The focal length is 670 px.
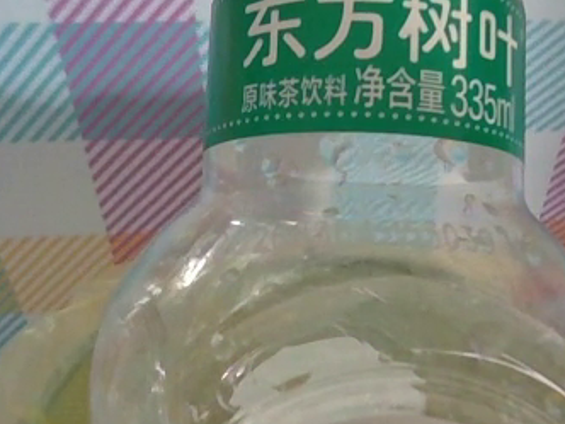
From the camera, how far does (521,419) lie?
0.060 meters

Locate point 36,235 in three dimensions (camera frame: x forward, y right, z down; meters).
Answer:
(0.539, -0.190, 0.019)

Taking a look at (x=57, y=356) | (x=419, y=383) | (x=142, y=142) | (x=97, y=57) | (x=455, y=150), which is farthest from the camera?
(x=142, y=142)

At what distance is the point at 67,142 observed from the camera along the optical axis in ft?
1.586

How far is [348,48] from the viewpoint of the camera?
0.082 m

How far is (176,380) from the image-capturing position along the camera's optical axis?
0.067 meters

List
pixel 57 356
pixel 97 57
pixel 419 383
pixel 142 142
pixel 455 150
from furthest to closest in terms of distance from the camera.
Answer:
pixel 142 142 > pixel 97 57 > pixel 57 356 > pixel 455 150 > pixel 419 383

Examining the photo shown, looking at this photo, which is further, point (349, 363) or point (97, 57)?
point (97, 57)

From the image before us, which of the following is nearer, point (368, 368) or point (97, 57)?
point (368, 368)

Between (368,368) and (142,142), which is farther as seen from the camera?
(142,142)

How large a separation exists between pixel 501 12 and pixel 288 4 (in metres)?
0.029

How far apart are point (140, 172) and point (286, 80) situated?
0.431m

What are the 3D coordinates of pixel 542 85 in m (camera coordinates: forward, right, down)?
(0.458, 0.183, -0.089)

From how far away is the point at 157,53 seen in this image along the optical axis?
0.441 metres

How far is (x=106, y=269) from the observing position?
564 mm

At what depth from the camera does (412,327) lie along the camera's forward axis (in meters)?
0.065

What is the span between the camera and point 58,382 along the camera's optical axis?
294 millimetres

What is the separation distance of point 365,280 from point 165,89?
1.337 ft

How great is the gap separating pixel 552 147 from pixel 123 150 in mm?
317

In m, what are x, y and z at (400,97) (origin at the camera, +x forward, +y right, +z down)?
(0.081, 0.014, -0.014)

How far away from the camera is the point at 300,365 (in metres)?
0.063

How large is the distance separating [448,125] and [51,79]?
1.358ft
